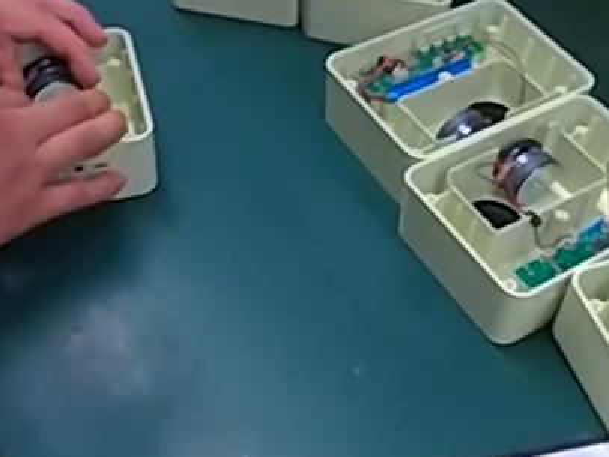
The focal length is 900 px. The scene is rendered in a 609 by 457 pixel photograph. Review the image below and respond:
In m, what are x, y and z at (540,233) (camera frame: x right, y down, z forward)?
(0.133, 0.003, 0.510)

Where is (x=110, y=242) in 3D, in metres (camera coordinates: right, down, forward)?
(-0.116, 0.009, 0.539)

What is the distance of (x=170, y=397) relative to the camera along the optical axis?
1.557 ft

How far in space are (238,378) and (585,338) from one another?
18.9 cm

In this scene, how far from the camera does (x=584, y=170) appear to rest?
564 millimetres

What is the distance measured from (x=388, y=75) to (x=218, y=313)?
0.638 ft

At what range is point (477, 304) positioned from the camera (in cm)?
51.2

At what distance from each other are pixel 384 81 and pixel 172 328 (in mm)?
212

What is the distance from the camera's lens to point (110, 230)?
545 mm

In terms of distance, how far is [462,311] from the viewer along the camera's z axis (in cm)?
51.7

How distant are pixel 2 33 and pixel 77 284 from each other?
0.506 feet

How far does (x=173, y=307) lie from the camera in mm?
512

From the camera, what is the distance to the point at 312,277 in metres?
0.538

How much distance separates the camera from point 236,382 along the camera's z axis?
48.2 cm

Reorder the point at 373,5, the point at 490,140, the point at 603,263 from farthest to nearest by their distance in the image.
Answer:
the point at 373,5 > the point at 490,140 > the point at 603,263

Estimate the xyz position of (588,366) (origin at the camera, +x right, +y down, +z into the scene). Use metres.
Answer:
(0.151, 0.073, 0.480)

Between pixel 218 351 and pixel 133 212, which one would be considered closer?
pixel 218 351

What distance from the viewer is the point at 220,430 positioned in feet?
1.522

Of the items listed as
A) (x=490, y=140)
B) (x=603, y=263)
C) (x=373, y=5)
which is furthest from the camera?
(x=373, y=5)

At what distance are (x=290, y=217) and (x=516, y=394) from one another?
0.183 m

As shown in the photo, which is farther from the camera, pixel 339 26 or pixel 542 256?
pixel 339 26

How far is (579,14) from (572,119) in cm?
20.8
